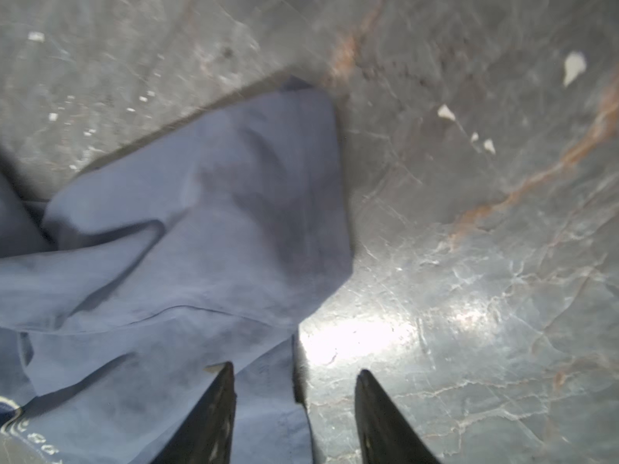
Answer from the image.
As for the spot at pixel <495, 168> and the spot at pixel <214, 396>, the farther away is the spot at pixel <495, 168>.
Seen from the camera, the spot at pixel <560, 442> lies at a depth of 144 mm.
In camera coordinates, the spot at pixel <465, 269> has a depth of 140 mm.
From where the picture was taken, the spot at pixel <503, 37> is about 118 mm away.
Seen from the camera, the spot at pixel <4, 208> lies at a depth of 200 mm.
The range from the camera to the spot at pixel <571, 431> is 141 mm.
